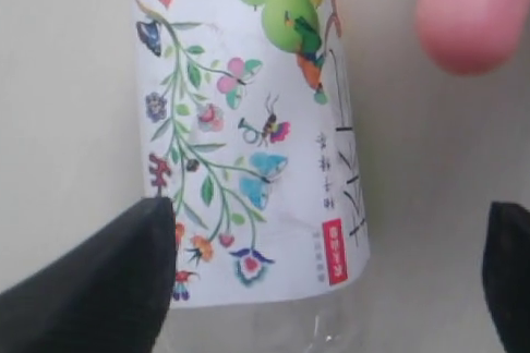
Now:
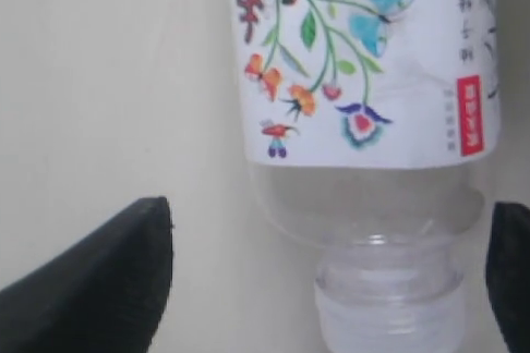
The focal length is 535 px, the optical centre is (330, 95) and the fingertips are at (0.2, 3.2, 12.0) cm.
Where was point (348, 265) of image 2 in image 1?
out of view
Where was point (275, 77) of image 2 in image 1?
[180, 230]
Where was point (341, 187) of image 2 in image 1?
[236, 323]
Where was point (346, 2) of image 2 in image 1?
[236, 168]
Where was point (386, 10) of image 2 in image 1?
[267, 173]
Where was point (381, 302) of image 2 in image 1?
out of view
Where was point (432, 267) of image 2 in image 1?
out of view
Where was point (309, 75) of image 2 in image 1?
[207, 227]
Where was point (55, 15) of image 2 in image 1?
out of view
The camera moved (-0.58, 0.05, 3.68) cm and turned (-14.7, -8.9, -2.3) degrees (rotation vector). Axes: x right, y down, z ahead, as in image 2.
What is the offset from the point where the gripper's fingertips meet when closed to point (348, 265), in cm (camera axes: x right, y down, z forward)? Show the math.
Same point in image 1: out of view, so can't triangulate
Estimated depth ≈ 13.6 cm
Right of the camera = (x − centre x) × depth ÷ focal length = (348 − 330) × 13.6 ÷ 535 = 0.5 cm
Down from the camera = (y − centre y) × depth ÷ focal length = (265 − 95) × 13.6 ÷ 535 = 4.3 cm
From the fingertips = (right, down, depth) − fingertips = (0.5, 4.3, 13.6) − (0.2, 3.2, 12.0) = (0.3, 1.1, 1.6) cm
Between the fingers? maybe
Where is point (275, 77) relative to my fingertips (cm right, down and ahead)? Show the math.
Same point in image 1: (180, 230)
Lens distortion: small
Without the rotation = (180, 230) rotated by (14.7, 8.9, 2.3) degrees = (268, 84)
Parallax in x = 268 − 275 = -7 px, too small to triangulate
Estimated depth ≈ 11.9 cm
Right of the camera = (x − centre x) × depth ÷ focal length = (275 − 330) × 11.9 ÷ 535 = -1.2 cm
Down from the camera = (y − centre y) × depth ÷ focal length = (77 − 95) × 11.9 ÷ 535 = -0.4 cm
From the fingertips = (right, down, depth) − fingertips = (-1.2, -0.4, 11.9) − (0.2, 3.2, 12.0) = (-1.4, -3.6, -0.1) cm
Between the fingers? no
